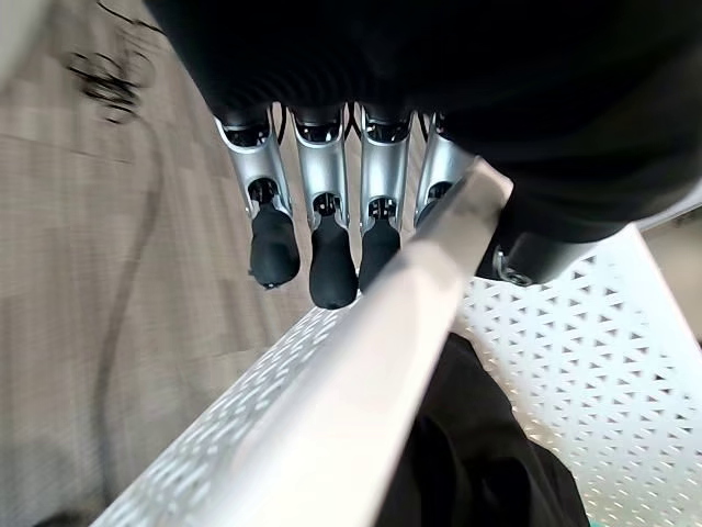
Give me the depth of the point at <462, 167>.
(A) 9.9 centimetres
(B) 18.9 centimetres
(A) 9.9 centimetres
distance camera the point at <588, 266>
(A) 32.3 centimetres
(B) 17.1 centimetres
(C) 61.0 centimetres
(B) 17.1 centimetres
Measure the straight-line distance from the point at <370, 134> to the point at <155, 246>.
(A) 45.5 centimetres
(B) 141.1 centimetres
(C) 80.2 centimetres
(C) 80.2 centimetres
What's the range from the camera to the point at <511, 399>?
(A) 23.9 centimetres
(B) 9.0 centimetres
(C) 14.7 centimetres
(A) 23.9 centimetres
Of the two, the point at <204, 141> and the point at <155, 246>, which is closest to the camera?
(A) the point at <204, 141>
(B) the point at <155, 246>
(B) the point at <155, 246>
Camera-to-point at <370, 134> range?
(A) 6.1 centimetres
(B) 9.7 centimetres
(C) 15.6 centimetres
(D) 3.8 centimetres
(B) 9.7 centimetres
Give me the depth of the point at <427, 276>.
(A) 11.0 centimetres
(B) 7.8 centimetres
(C) 15.6 centimetres
(B) 7.8 centimetres
